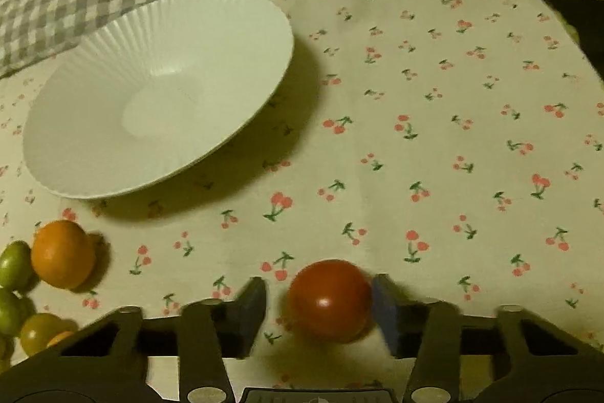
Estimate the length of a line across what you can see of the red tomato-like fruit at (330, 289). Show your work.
True span ~ 3.2 cm
Edges: (324, 340), (335, 259)
Span in pixels = sqrt((335 - 324)**2 + (340 - 259)**2) = 82 px
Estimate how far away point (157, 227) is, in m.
0.207
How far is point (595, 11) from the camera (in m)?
0.329
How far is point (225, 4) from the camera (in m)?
0.273
